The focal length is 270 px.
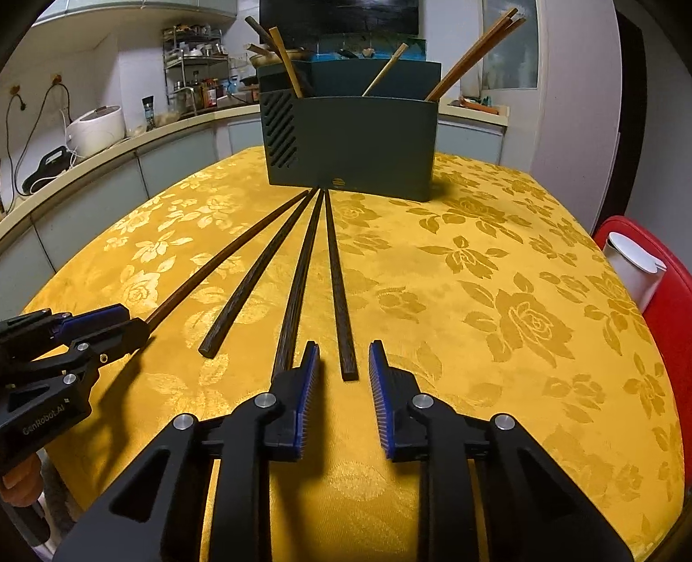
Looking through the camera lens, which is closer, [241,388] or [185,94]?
[241,388]

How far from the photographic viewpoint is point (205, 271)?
0.610 feet

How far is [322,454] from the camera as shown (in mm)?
92

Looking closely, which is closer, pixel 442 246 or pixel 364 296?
pixel 364 296

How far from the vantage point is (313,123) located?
26.5cm

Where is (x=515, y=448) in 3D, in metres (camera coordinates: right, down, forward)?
(0.044, 0.043, 0.050)

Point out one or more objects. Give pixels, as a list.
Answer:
- white cup [632, 264]
- red stool [668, 304]

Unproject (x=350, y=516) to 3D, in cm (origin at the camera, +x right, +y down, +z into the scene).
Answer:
(0.2, 8.6, 7.2)

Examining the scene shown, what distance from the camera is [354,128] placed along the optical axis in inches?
10.07

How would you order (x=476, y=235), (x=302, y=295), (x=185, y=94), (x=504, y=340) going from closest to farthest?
1. (x=504, y=340)
2. (x=302, y=295)
3. (x=476, y=235)
4. (x=185, y=94)

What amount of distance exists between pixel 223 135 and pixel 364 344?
1219 millimetres

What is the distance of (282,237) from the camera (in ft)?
0.73

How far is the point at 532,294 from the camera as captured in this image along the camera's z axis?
0.16 metres

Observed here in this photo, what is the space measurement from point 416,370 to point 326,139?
0.26 m

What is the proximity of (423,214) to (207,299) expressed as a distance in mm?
209

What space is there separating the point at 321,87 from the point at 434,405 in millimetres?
342

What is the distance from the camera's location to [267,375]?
12.2 cm

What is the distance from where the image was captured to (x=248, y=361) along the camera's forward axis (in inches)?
5.03
